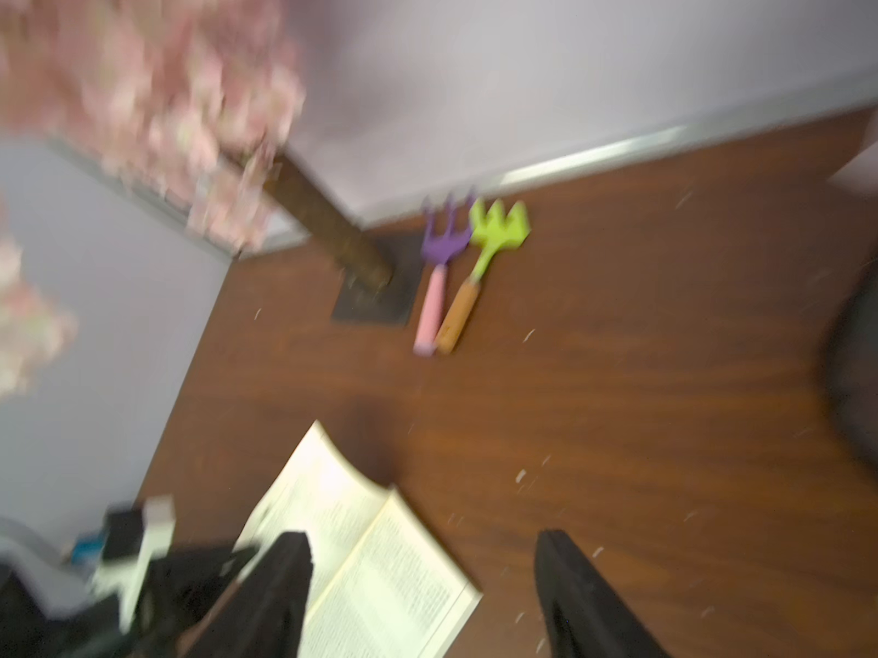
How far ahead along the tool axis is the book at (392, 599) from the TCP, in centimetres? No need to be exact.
Still 15 centimetres.
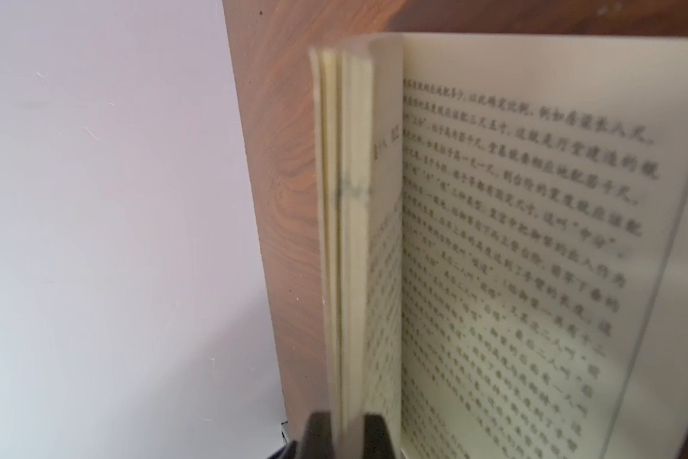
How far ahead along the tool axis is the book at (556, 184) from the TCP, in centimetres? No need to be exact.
Still 3 centimetres.
